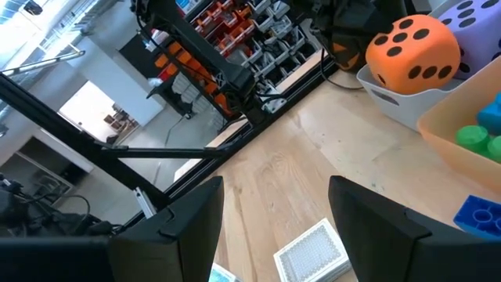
Hey, is the blue brick @ (x=477, y=218) within 390 mm of your fingertips right now?
Answer:
Yes.
